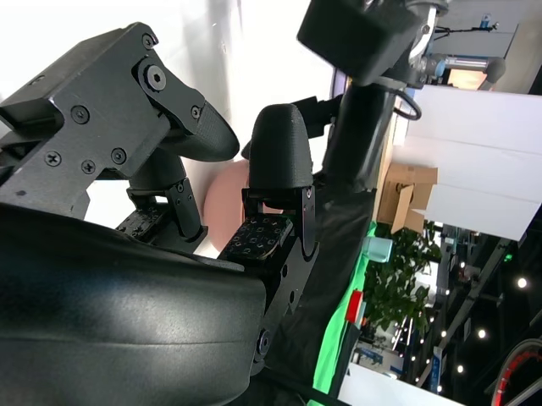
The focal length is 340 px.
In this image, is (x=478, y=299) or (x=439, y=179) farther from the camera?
(x=478, y=299)

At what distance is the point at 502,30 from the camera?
3.622 m

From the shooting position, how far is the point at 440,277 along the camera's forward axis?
5.278 m

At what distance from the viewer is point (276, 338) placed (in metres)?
0.939

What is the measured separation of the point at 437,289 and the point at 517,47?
11.694ft

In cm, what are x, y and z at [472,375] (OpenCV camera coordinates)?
(312.8, 269.0, 519.1)

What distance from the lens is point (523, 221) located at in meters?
2.120

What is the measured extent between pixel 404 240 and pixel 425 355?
9.307 feet

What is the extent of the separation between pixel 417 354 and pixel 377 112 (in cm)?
627.6

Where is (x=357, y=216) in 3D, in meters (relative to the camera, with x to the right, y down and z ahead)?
(0.284, 0.039, 1.124)

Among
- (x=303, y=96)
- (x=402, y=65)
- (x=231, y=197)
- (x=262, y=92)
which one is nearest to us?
(x=402, y=65)

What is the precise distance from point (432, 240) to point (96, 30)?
14.431 ft

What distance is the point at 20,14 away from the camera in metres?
0.151

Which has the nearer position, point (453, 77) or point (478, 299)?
point (453, 77)

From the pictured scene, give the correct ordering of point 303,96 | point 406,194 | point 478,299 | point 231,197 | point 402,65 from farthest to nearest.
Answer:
point 478,299
point 406,194
point 303,96
point 231,197
point 402,65

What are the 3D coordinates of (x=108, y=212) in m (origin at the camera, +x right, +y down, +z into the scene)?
(-0.116, 0.005, 0.234)

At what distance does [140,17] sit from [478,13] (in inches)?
179.23

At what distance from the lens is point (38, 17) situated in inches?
6.20

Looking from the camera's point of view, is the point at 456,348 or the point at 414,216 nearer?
the point at 414,216

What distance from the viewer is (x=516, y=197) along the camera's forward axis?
2045 mm

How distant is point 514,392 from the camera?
439.5 centimetres

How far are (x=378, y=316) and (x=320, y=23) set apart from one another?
420.5 cm

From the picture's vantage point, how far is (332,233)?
109.3cm
